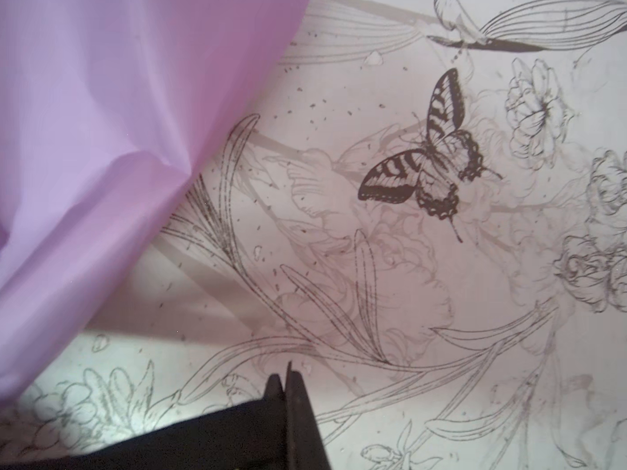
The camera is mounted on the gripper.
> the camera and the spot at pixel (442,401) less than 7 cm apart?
no
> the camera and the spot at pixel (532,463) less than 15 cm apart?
no
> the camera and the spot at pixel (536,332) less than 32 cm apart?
yes
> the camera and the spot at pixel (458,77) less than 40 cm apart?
yes
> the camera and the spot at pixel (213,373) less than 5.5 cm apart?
no
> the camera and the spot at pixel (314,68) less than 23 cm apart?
yes
